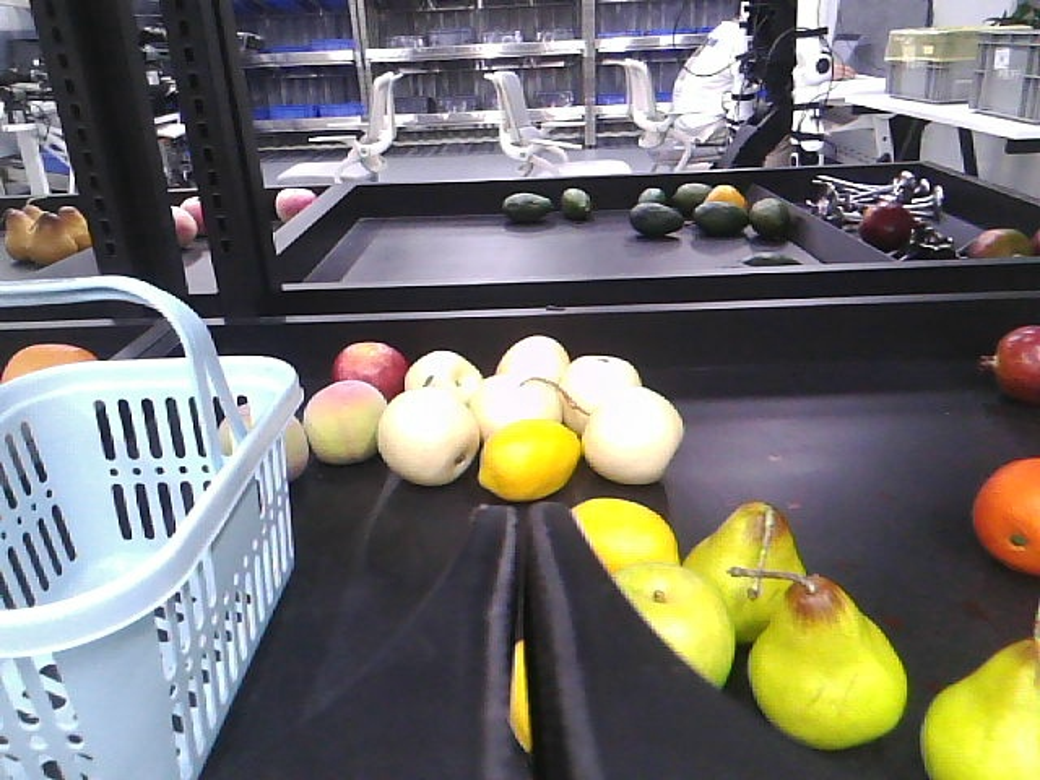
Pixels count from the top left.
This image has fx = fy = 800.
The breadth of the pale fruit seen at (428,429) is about 8.5 cm.
